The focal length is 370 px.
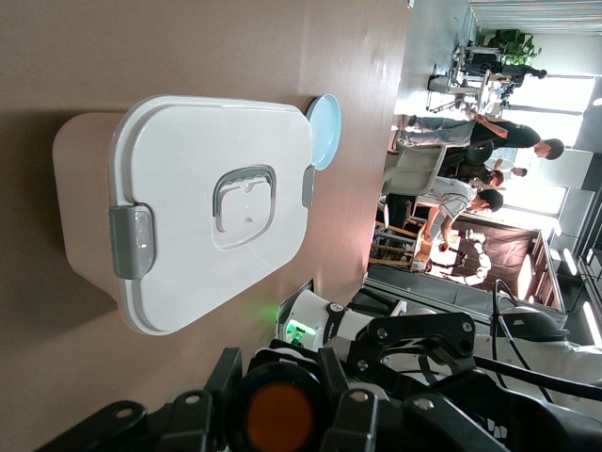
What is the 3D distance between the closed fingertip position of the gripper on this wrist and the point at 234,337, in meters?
0.67

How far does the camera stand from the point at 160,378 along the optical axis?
0.61 m

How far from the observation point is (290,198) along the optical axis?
52.2 centimetres

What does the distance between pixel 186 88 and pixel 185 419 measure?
495mm

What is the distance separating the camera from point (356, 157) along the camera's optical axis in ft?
3.92

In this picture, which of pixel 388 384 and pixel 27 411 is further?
pixel 27 411

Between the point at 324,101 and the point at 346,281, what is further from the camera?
the point at 346,281

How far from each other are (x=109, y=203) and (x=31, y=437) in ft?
1.12

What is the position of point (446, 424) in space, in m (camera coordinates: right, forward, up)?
(0.039, 0.100, -0.054)

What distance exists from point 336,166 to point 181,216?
0.76m

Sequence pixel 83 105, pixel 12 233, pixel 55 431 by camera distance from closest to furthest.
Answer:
pixel 12 233
pixel 83 105
pixel 55 431

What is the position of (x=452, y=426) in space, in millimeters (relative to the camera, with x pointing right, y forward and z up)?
(41, 99, -54)

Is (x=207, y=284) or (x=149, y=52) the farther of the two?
(x=149, y=52)

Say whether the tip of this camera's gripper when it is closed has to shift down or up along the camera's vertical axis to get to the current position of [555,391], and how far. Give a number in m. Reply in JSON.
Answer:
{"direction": "down", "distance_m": 0.056}

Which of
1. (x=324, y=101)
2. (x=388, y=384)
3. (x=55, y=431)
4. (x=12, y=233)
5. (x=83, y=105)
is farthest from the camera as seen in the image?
(x=324, y=101)

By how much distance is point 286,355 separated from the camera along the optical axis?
15.4 centimetres

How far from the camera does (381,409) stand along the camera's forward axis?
0.385 ft

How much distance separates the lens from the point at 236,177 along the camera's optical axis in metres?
0.41

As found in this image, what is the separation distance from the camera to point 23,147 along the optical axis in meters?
0.35

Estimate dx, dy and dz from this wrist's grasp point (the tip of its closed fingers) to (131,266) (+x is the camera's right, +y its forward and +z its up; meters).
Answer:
(-0.136, 0.143, 0.032)

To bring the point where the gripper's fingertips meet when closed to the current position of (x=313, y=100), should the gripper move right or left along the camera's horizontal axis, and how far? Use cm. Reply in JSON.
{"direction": "right", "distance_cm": 3.2}

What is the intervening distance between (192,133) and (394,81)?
120.5 centimetres

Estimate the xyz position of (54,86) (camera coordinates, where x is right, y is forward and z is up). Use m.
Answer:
(-0.252, 0.363, 0.145)

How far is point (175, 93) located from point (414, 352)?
1.459 feet

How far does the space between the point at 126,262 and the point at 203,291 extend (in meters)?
0.11

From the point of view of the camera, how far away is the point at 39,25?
34.0cm

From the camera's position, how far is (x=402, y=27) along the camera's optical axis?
1.27 m
